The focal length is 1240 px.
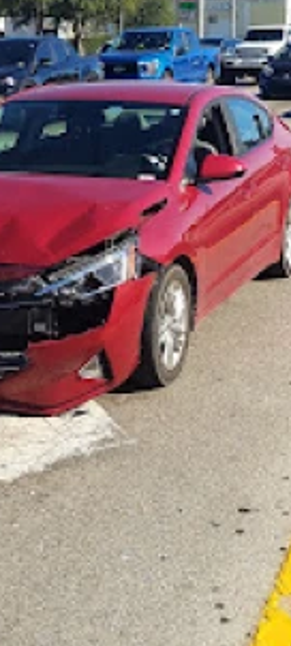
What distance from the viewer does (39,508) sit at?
465cm

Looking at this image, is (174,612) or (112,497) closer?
(174,612)

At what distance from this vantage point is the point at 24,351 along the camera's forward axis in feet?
16.3

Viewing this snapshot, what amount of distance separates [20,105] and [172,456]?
2.60 m

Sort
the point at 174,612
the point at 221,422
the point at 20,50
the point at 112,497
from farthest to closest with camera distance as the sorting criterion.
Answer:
the point at 20,50 > the point at 221,422 > the point at 112,497 > the point at 174,612

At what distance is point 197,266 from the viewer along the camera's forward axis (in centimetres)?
616

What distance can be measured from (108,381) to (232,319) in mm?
2419

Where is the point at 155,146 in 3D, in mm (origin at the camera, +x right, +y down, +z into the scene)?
(50, -920, 6427)

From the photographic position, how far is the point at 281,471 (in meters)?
5.08

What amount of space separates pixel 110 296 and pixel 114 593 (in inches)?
59.3

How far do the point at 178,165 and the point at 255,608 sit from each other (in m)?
2.87

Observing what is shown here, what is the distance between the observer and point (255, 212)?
736cm

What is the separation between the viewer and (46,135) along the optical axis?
6.63m

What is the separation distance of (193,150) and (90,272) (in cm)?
163

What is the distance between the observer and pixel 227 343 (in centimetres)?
702

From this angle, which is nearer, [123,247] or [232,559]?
[232,559]

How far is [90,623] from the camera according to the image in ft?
12.5

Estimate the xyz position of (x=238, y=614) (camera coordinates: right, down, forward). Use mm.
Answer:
(287, 899, 3894)

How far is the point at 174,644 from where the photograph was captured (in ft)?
12.2

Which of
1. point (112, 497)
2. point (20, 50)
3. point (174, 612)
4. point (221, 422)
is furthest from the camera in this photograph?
point (20, 50)

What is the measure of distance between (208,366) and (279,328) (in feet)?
3.23

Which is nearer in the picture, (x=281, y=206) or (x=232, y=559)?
(x=232, y=559)

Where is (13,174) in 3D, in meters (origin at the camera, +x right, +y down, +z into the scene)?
(-0.66, -0.74, 6.16)
